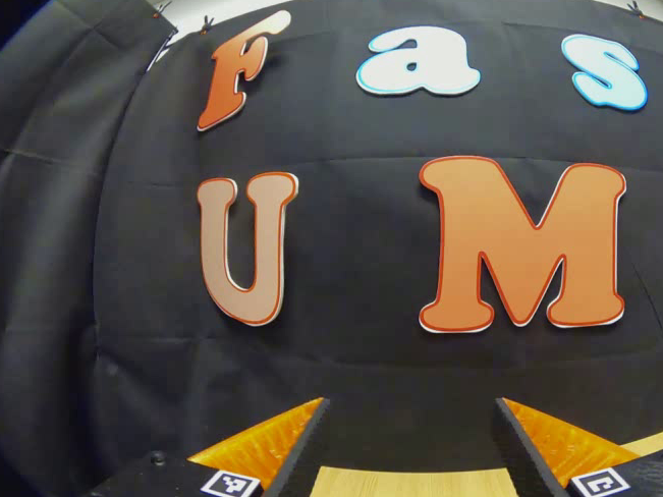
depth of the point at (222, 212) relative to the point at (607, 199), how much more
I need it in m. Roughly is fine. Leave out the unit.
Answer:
0.24
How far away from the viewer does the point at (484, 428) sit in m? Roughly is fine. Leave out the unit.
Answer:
0.46
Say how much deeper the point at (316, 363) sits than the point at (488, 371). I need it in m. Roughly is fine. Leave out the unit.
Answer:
0.09
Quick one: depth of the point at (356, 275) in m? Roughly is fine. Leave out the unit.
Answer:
0.54
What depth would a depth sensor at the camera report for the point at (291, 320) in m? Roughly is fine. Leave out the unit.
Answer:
0.57
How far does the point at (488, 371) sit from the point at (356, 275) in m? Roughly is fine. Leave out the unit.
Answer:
0.29
